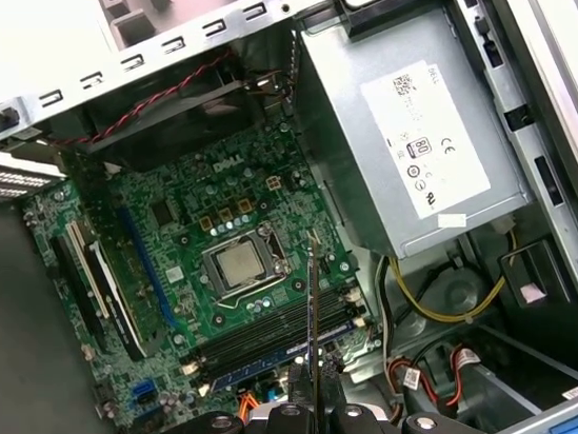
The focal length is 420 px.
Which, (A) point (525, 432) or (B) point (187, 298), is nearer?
(A) point (525, 432)

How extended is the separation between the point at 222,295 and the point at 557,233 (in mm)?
249

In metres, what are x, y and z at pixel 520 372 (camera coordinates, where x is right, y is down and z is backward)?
(0.154, 0.103, -0.275)

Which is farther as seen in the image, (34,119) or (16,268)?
(16,268)

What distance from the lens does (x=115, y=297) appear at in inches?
11.37

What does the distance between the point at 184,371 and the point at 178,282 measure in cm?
7.3

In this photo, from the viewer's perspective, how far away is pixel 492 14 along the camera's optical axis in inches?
8.42

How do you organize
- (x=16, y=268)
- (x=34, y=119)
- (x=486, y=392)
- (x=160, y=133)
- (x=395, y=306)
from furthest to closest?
(x=395, y=306)
(x=16, y=268)
(x=486, y=392)
(x=160, y=133)
(x=34, y=119)

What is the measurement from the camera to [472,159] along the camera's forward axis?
0.223 metres

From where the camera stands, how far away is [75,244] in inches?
13.62

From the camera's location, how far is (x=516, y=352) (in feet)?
0.991

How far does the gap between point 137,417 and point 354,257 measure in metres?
0.232

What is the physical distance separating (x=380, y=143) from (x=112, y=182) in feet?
0.804

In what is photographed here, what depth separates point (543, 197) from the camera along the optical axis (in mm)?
216

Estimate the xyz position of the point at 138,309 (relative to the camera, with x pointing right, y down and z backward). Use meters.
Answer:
(-0.110, 0.067, -0.302)

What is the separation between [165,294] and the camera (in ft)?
1.181

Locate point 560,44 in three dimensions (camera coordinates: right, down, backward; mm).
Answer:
(133, -84, -203)

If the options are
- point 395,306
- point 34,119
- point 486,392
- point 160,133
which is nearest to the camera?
point 34,119

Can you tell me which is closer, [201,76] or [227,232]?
[201,76]

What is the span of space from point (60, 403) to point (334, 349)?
0.217 meters

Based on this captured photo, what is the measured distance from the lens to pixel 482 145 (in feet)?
0.734

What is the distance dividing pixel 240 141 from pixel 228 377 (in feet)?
0.657

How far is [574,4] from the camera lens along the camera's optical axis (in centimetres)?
20.1
